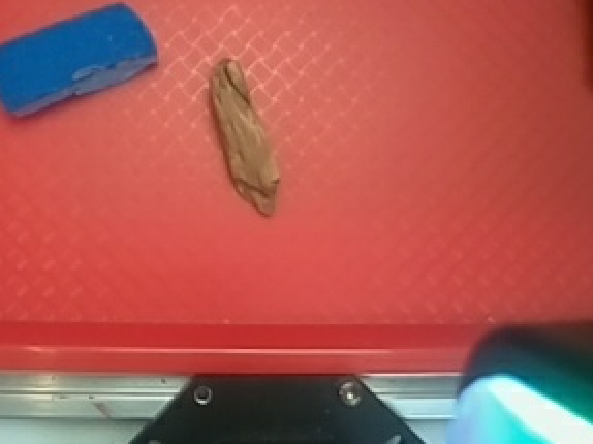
The blue sponge at [69, 56] is how far from the red tray at [207, 300]? Reply in plain English. Estimated: 119mm.
How far would I have to move to get from the point at [329, 120] to the point at [346, 213] in a straight line? Reply in plain English. Close to 42mm.
What is the distance between the camera and the point at [439, 62]? Reply in plain English. I'd estimate 312mm.
how far away is the blue sponge at [69, 56] from the camera in this shot
Reply in plain English. The camera is 270mm from the blue sponge at [69, 56].
how far away is the red tray at [207, 300] from the camera in this shot
Reply in plain English. Around 298mm.
Camera distance of the point at [19, 89]? Reply in plain English. Around 267mm.
What is the Euclidean distance between the point at [439, 62] and the point at [38, 211]? Reply in plain English. The distance is about 191mm.
